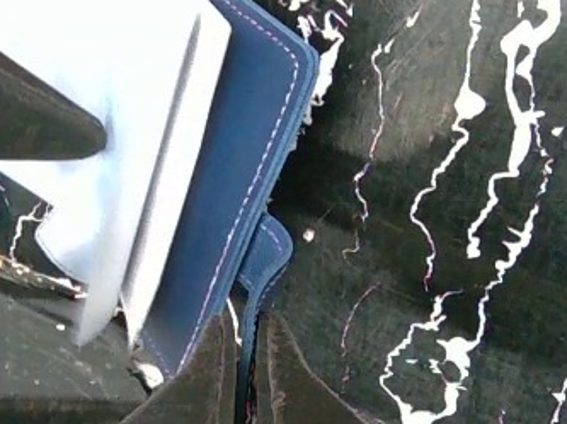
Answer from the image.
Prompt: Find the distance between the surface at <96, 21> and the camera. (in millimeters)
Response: 193 mm.

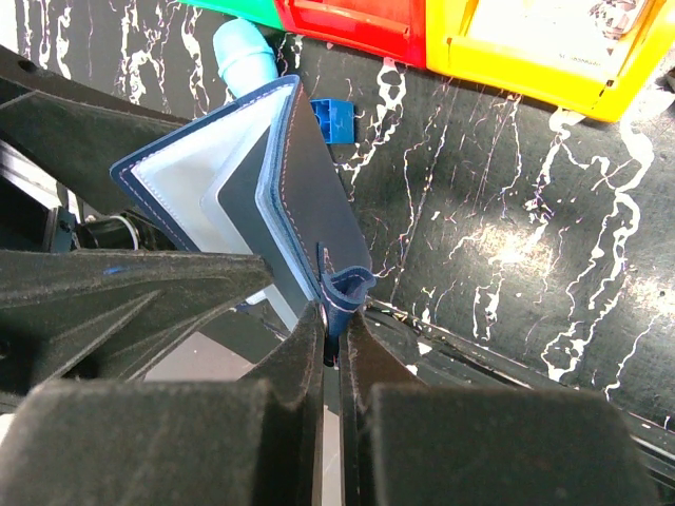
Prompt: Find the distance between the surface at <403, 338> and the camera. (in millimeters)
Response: 370 mm.

